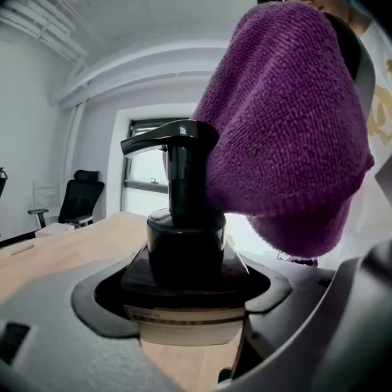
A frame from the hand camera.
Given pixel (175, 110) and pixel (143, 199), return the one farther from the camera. Pixel (143, 199)
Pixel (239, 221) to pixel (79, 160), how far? Approx. 91.6 inches
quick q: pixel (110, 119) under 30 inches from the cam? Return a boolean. False
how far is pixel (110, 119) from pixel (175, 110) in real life Approx. 32.7 inches
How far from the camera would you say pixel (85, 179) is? Approx. 39.9 inches
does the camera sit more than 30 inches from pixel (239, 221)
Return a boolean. True
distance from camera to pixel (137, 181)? Approx. 56.3 inches
